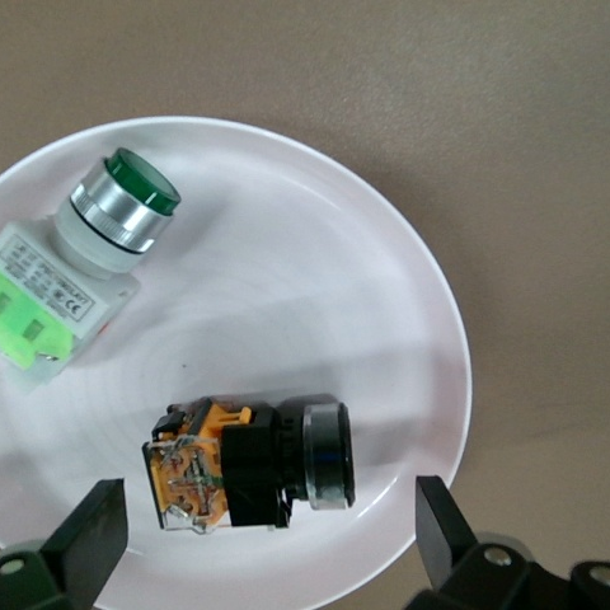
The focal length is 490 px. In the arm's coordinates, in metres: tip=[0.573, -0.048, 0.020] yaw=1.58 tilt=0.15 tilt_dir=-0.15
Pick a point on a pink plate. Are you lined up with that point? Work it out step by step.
Pink plate: pixel (313, 254)
Going straight down, the gripper lands at: (270, 486)
Error right in the picture: about 0.016 m
Error up in the picture: about 0.074 m
Picture right, in the arm's axes = (cos(yaw), sin(yaw)) = (cos(1.58), sin(1.58)) = (-0.009, 1.000)
Picture up, in the arm's axes = (-sin(yaw), cos(yaw)) = (-1.000, -0.009)
Move = error right * picture right + error up * picture up = 0.016 * (-0.009, 1.000) + 0.074 * (-1.000, -0.009) = (-0.074, 0.015) m
New position = tip + move = (0.573, -0.048) + (-0.074, 0.015) = (0.499, -0.033) m
Distance to move = sqrt((-0.074)^2 + 0.015^2) = 0.076 m
Lined up (within 0.02 m)? 0.076 >= 0.02, so no
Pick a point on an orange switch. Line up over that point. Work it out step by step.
Orange switch: pixel (248, 465)
Going straight down, the gripper lands at: (270, 486)
Error right in the picture: about -0.006 m
Error up in the picture: about 0.009 m
Picture right, in the arm's axes = (cos(yaw), sin(yaw)) = (cos(1.58), sin(1.58)) = (-0.009, 1.000)
Picture up, in the arm's axes = (-sin(yaw), cos(yaw)) = (-1.000, -0.009)
Move = error right * picture right + error up * picture up = -0.006 * (-0.009, 1.000) + 0.009 * (-1.000, -0.009) = (-0.009, -0.006) m
New position = tip + move = (0.573, -0.048) + (-0.009, -0.006) = (0.564, -0.054) m
Distance to move = sqrt((-0.009)^2 + (-0.006)^2) = 0.011 m
Lined up before the move (within 0.02 m)? 0.011 < 0.02, so yes
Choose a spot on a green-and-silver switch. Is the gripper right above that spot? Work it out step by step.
Green-and-silver switch: pixel (84, 259)
Going straight down, the gripper lands at: (270, 486)
Error right in the picture: about -0.051 m
Error up in the picture: about 0.077 m
Picture right, in the arm's axes = (cos(yaw), sin(yaw)) = (cos(1.58), sin(1.58)) = (-0.009, 1.000)
Picture up, in the arm's axes = (-sin(yaw), cos(yaw)) = (-1.000, -0.009)
Move = error right * picture right + error up * picture up = -0.051 * (-0.009, 1.000) + 0.077 * (-1.000, -0.009) = (-0.077, -0.052) m
New position = tip + move = (0.573, -0.048) + (-0.077, -0.052) = (0.496, -0.100) m
Distance to move = sqrt((-0.077)^2 + (-0.052)^2) = 0.093 m
Lined up (within 0.02 m)? 0.093 >= 0.02, so no
